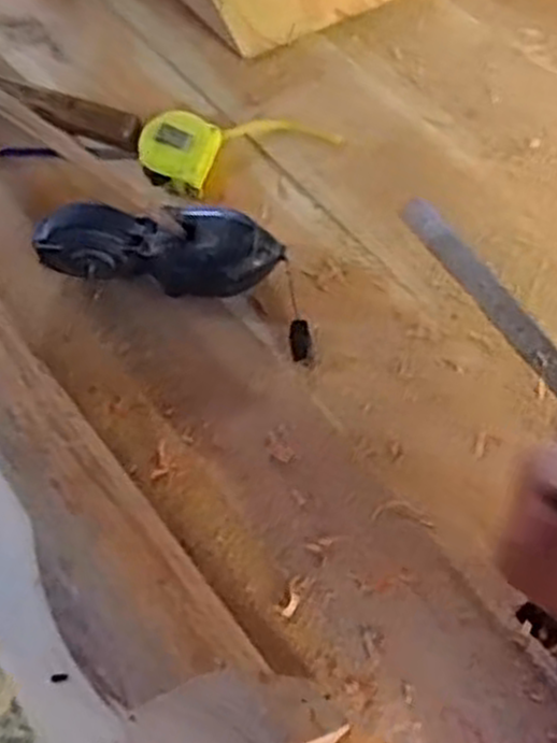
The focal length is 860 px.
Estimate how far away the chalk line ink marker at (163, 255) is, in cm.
69.6
